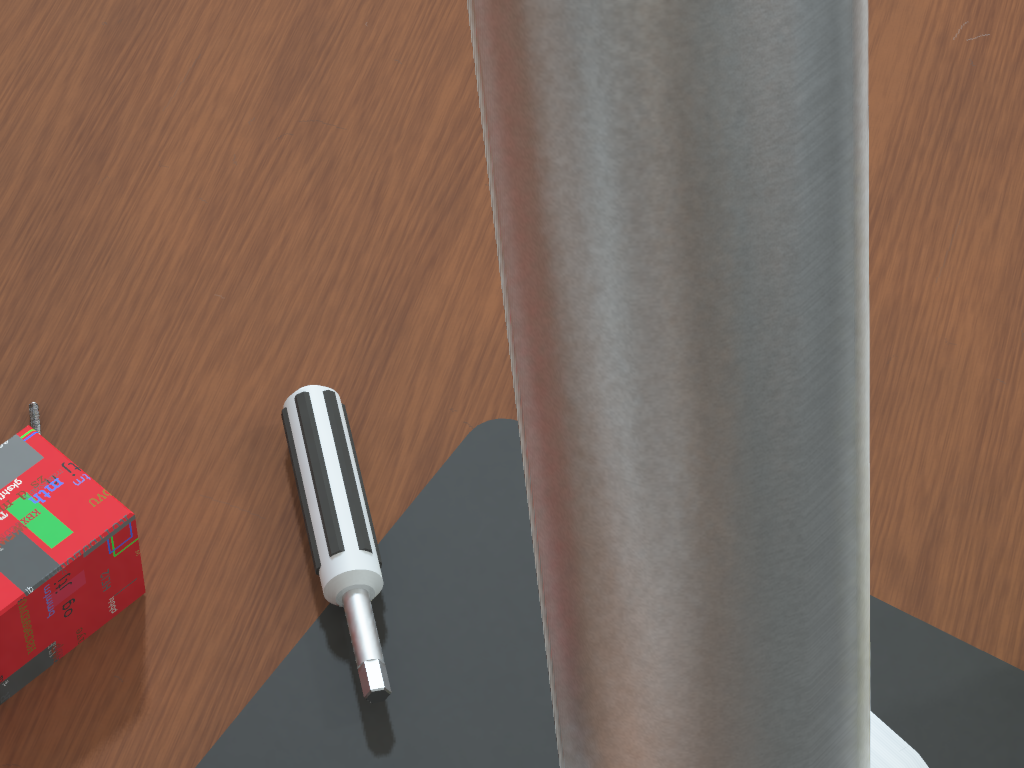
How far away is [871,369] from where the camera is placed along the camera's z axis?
2.860ft

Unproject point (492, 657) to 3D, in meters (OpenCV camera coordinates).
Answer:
(-0.006, 0.078, 0.800)

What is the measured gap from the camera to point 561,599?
1.720ft

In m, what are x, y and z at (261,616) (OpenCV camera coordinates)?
(-0.072, 0.067, 0.808)

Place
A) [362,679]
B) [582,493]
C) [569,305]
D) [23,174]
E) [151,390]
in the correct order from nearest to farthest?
[569,305], [582,493], [362,679], [151,390], [23,174]

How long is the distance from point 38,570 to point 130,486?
2.87 inches

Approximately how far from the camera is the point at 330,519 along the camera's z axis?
31.77 inches

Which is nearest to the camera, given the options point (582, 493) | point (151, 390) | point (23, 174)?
point (582, 493)

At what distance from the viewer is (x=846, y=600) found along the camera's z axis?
52.3cm

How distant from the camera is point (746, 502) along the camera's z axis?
1.598ft

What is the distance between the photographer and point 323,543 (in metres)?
0.805

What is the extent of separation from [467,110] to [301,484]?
0.575ft

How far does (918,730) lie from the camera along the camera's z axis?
2.583ft

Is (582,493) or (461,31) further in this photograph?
(461,31)

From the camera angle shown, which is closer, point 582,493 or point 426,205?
point 582,493

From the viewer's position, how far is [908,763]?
1.993 feet

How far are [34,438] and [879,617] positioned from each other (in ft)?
0.811

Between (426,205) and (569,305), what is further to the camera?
(426,205)

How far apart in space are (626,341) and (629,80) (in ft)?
0.177

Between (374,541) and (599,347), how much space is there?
354 mm

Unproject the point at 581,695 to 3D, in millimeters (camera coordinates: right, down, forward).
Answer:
(13, 60, 539)

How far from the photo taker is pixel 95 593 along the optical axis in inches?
31.14
